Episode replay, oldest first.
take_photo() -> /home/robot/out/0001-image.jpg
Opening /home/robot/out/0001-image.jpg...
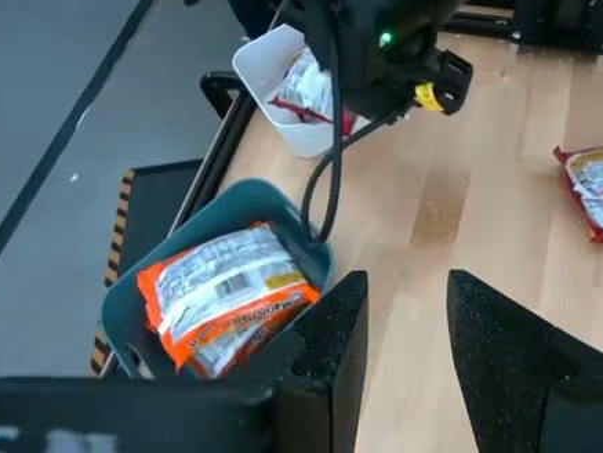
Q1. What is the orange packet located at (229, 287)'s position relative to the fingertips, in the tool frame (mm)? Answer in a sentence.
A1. Relative to the gripper's fingertips, the orange packet located at (229, 287) is positioned 129 mm left, 143 mm down and 247 mm forward.

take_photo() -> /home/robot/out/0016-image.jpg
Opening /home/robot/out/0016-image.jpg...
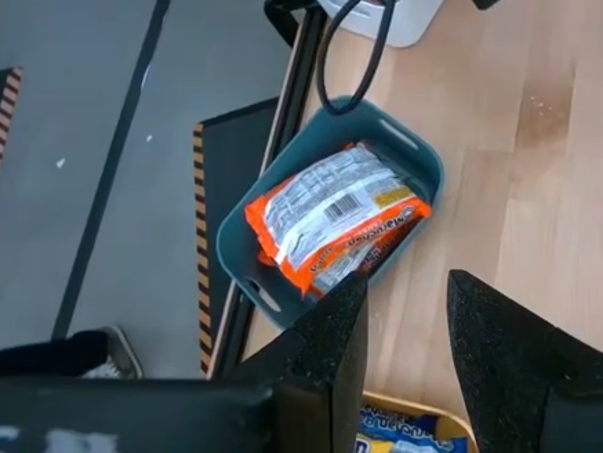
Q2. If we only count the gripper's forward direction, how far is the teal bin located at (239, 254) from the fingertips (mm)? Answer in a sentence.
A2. Along the gripper's pointing direction, the teal bin located at (239, 254) lies ahead of the fingertips by 293 mm.

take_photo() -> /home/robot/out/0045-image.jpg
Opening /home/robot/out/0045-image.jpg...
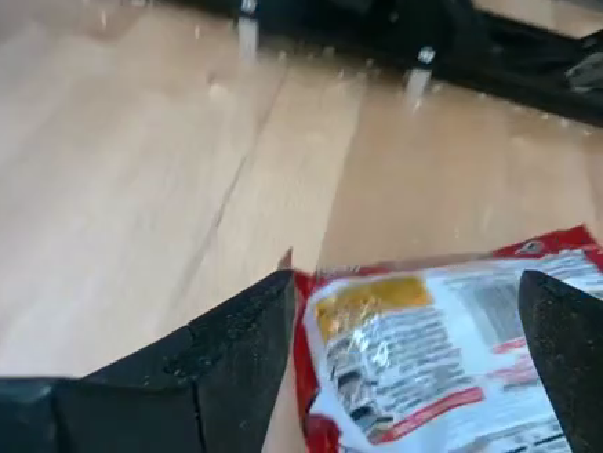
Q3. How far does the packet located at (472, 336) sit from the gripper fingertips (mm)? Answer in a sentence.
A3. The distance separating the packet located at (472, 336) from the fingertips is 48 mm.

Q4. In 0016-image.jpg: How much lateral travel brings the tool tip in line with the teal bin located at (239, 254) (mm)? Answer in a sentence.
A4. Taken left-right from the claw, the teal bin located at (239, 254) is located 132 mm left.

